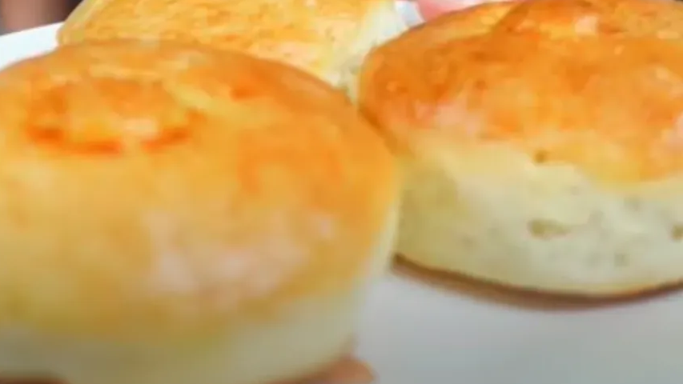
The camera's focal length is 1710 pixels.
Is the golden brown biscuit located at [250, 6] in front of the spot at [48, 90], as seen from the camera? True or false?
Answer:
False
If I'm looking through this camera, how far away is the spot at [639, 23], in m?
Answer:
Estimated at 0.414 m.
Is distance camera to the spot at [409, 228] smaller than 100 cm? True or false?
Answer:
True
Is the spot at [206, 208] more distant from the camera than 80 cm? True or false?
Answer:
False
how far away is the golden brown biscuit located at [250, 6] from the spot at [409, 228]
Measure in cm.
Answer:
Estimated: 7.4 cm.
